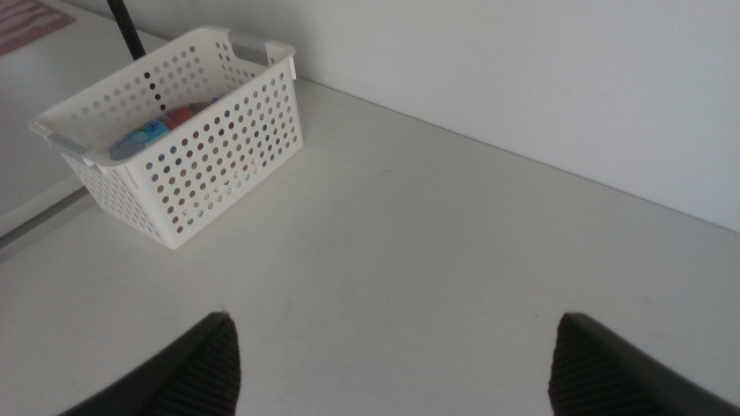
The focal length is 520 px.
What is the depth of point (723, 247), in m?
0.52
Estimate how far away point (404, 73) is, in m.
0.72
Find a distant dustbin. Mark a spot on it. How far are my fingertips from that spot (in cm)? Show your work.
Where the fingertips would meet: pixel (394, 351), depth ≈ 11.9 cm
Distant dustbin: pixel (174, 139), depth ≈ 54.6 cm
Forward = object depth - fingertip depth = 54.6 - 11.9 = 42.7 cm
Right of the fingertips ≈ -20.4 cm
Down from the fingertips ≈ -10.6 cm
Distance = √(forward² + right² + down²) = √(42.7² + (-20.4)² + (-10.6)²) = 48.5 cm
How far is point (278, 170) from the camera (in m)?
0.71
